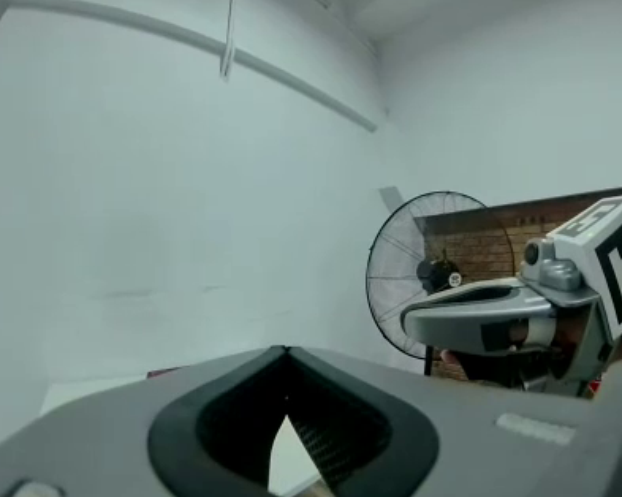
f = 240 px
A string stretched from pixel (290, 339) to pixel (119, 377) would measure 695mm.
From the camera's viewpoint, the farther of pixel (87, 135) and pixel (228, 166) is pixel (228, 166).
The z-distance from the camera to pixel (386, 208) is 1724mm.
